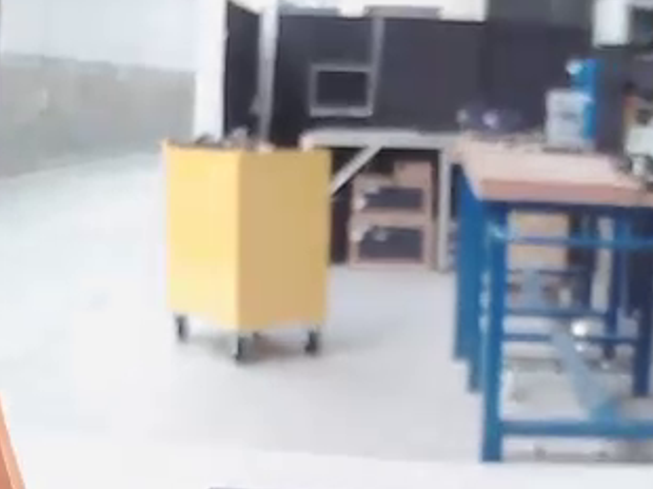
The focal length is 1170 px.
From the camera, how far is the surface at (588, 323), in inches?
191.1

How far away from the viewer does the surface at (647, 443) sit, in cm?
350.1

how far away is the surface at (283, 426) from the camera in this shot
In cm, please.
396.7

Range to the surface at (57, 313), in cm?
568.2

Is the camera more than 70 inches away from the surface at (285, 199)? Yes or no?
Yes

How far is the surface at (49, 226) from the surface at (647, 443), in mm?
6331

